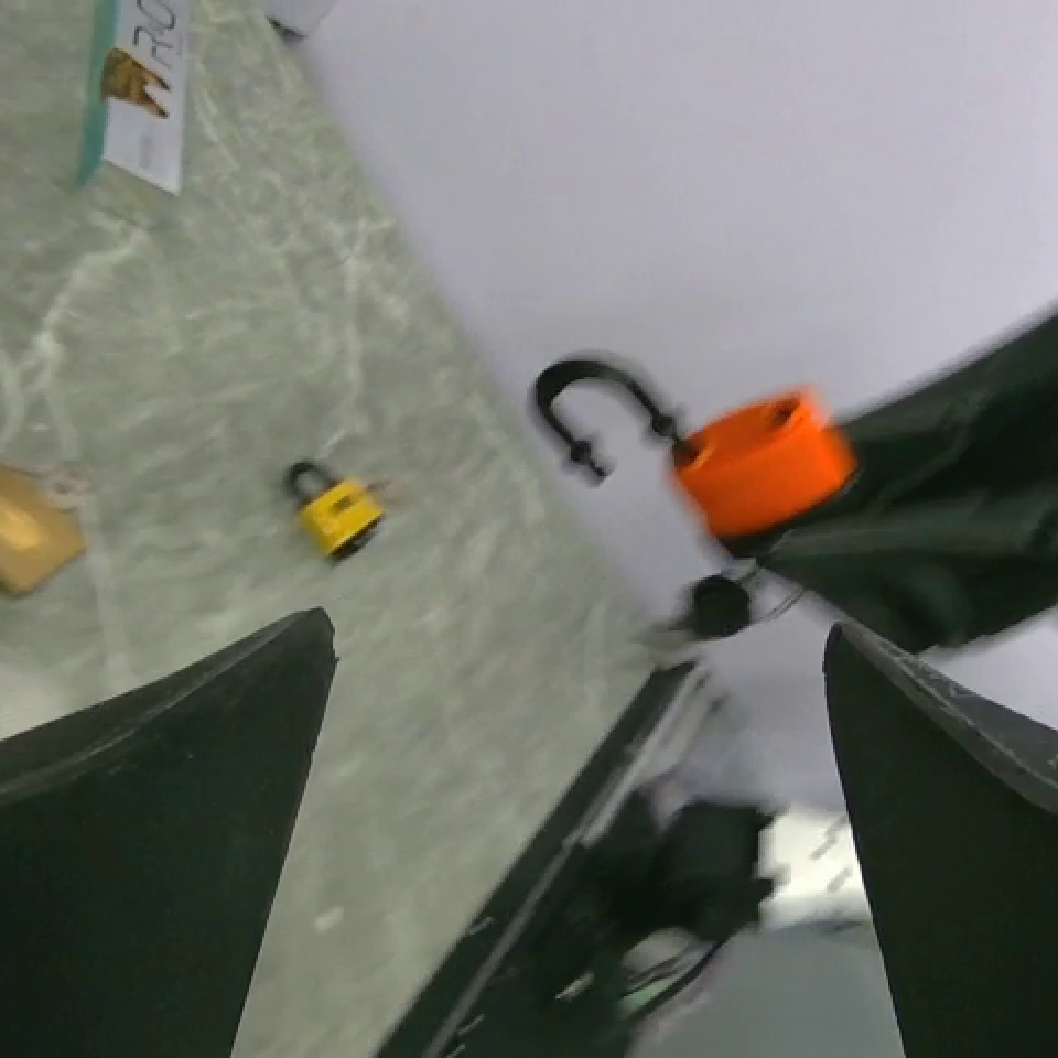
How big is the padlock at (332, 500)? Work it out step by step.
Real span ≈ 7.1 cm
Edges: (306, 461), (362, 545)
Span in pixels = √((362 − 306)² + (545 − 461)²) = 101 px
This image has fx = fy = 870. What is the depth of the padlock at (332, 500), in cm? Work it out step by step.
Distance = focal length × real span ÷ span in pixels = 870 × 7.1 ÷ 101 = 61.2 cm
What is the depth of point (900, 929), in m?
0.108
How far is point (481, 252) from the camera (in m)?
0.818
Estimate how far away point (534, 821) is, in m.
0.635
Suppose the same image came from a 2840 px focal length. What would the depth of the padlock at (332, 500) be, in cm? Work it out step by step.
Distance = focal length × real span ÷ span in pixels = 2840 × 7.1 ÷ 101 = 199.6 cm
